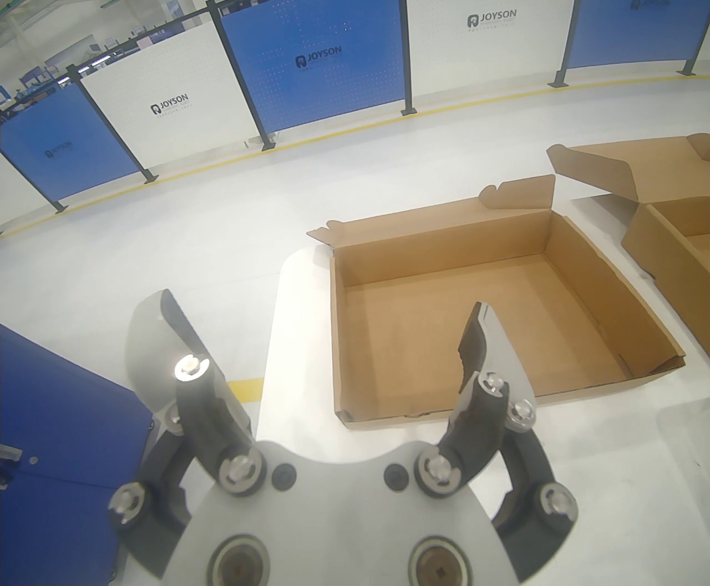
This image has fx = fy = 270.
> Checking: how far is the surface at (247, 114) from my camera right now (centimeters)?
around 266.6 centimeters
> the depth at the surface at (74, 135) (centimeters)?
around 259.3 centimeters
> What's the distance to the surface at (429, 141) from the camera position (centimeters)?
around 225.1 centimeters
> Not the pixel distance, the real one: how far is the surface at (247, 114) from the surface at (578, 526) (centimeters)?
around 341.2 centimeters
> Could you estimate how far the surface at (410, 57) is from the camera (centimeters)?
around 233.2 centimeters
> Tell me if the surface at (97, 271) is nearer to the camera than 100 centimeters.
no
